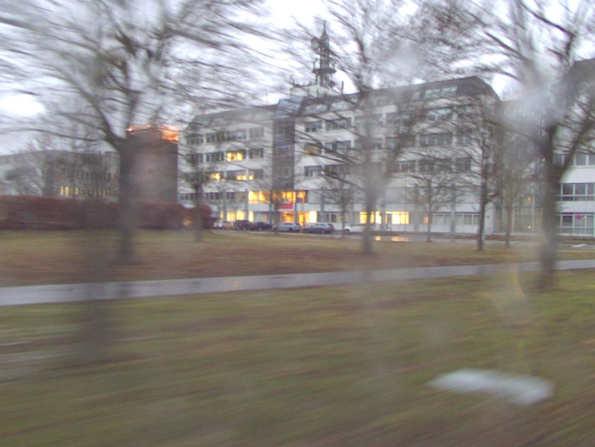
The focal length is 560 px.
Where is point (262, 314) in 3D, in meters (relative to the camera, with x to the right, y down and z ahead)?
(-0.50, 1.24, 7.88)

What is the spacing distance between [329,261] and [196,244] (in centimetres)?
1041

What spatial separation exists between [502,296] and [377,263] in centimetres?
760

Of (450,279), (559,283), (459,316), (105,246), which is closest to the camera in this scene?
(459,316)

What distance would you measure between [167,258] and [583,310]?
12.8 meters

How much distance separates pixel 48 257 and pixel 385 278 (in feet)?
34.1

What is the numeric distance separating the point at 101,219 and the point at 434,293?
90.4ft

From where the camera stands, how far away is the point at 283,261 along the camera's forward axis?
18327 mm

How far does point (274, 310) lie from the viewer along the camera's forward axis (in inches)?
330

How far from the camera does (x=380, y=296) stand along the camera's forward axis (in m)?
10.0

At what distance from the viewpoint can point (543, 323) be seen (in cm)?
776

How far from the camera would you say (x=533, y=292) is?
11.2m

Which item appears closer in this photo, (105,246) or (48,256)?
(48,256)

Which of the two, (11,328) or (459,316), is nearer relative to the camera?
(11,328)

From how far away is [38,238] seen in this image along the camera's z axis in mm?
27509

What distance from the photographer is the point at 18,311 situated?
773cm

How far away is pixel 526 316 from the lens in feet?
26.8

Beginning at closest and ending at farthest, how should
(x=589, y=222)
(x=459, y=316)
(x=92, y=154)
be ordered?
(x=459, y=316) → (x=92, y=154) → (x=589, y=222)

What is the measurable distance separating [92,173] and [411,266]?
36134mm

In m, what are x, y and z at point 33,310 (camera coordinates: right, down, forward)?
(-3.76, 1.20, 7.87)

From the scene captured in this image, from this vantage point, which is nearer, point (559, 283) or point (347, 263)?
point (559, 283)

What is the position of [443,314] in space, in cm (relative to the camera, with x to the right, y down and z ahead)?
(210, 127, 818)

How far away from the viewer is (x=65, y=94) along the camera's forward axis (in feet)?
35.5
